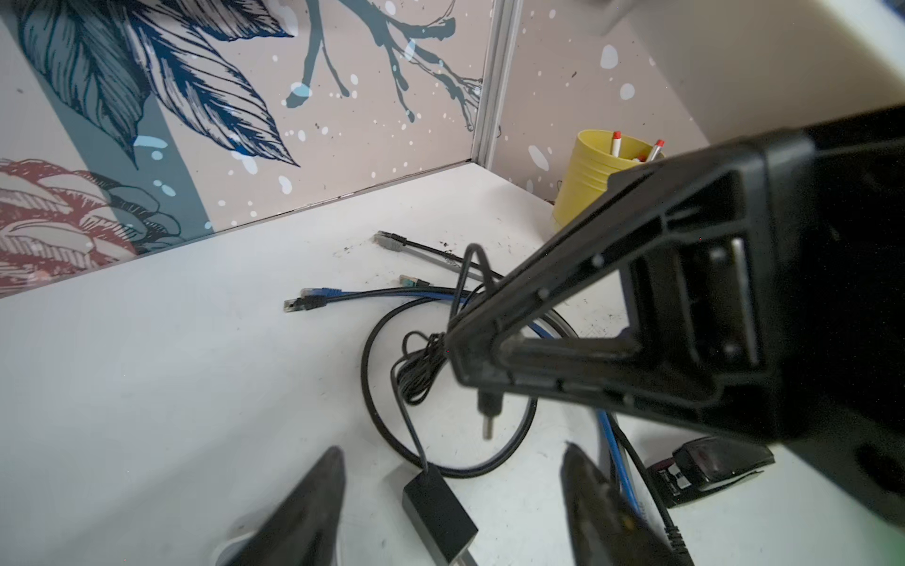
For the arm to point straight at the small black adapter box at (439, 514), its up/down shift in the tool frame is 5 in down.
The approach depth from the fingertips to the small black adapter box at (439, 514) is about 2 in.
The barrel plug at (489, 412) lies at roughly 4 in from the camera.
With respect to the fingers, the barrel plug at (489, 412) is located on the right.
